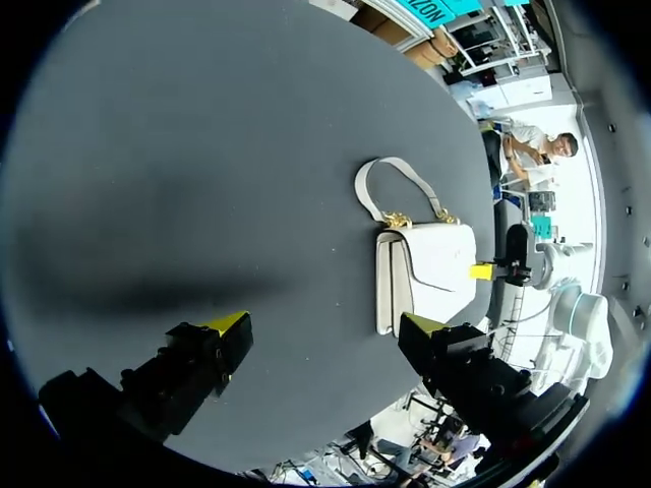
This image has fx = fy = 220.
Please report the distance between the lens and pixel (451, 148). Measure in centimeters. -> About 38.1cm
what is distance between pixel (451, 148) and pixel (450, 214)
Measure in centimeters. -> About 15.5cm
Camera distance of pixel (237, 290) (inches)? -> About 6.5in
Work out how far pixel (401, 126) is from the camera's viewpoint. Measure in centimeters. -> About 28.0cm
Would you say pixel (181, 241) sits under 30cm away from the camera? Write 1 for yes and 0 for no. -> 1
